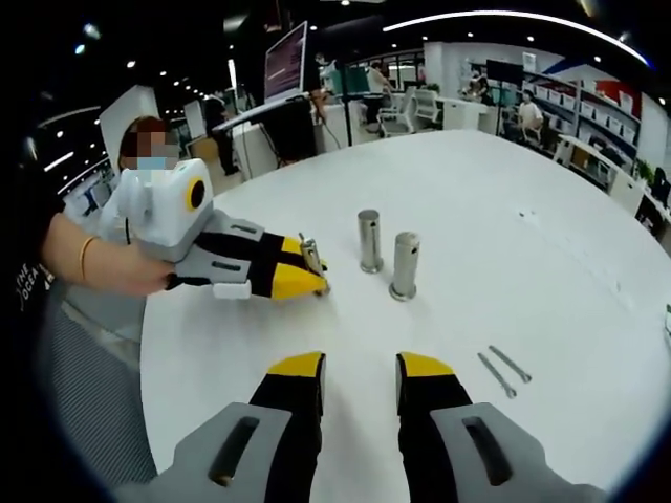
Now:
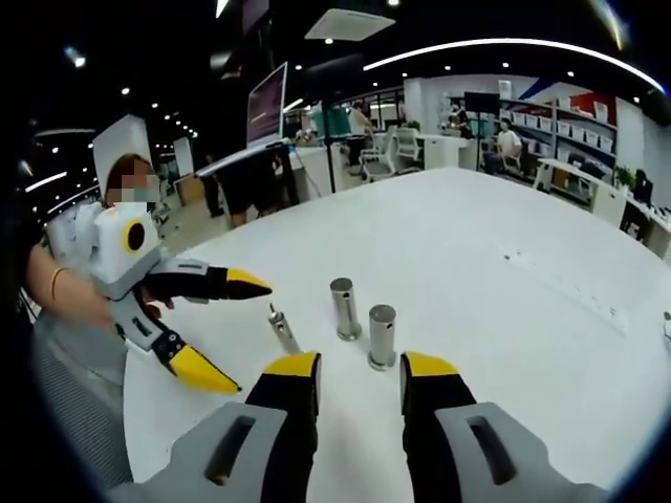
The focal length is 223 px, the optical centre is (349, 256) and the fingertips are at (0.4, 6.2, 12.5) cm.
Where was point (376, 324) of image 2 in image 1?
[401, 248]
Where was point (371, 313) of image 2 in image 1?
[397, 239]
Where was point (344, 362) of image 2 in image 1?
[365, 294]
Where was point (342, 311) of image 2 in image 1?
[367, 242]
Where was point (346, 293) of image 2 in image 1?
[373, 223]
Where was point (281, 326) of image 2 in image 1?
[311, 251]
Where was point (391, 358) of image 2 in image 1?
[412, 290]
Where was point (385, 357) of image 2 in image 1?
[406, 288]
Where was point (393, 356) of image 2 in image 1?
[414, 289]
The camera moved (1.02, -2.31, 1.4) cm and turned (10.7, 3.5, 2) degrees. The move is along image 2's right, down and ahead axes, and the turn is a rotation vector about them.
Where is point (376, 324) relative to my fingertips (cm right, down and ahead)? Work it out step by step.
Match in image 1: (401, 248)
Lens distortion: too large to triangulate
Depth ~ 15.2 cm
Right of the camera ~ 1.9 cm
Down from the camera ~ 4.9 cm
From the fingertips = (right, down, depth) - fingertips = (1.9, 4.9, 15.2) - (0.4, 6.2, 12.5) = (1.5, -1.3, 2.7) cm
Is that point where the fingertips would close? no
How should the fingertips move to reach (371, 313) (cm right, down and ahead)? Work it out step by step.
Match in image 1: (397, 239)
Lens distortion: small
With the camera's turn undone = (397, 239) rotated by (-10.7, -3.5, -2) degrees = (383, 279)
Parallax in y = 279 - 313 = -34 px
Pixels from centre = 279 - 256 = 23 px
Depth = (focal length * move down - pixels from centre * move ahead) / parallax = (223 * (-2.31) - 23 * 1.4) / (-34) = (-515.13 - 32.2) / (-34) = -547.33 / (-34) = 16.1 cm
Right of the camera ~ 1.6 cm
Down from the camera ~ 4.3 cm
From the fingertips = (right, down, depth) - fingertips = (1.6, 4.3, 16.1) - (0.4, 6.2, 12.5) = (1.2, -1.9, 3.6) cm
Is that point where the fingertips would close? no
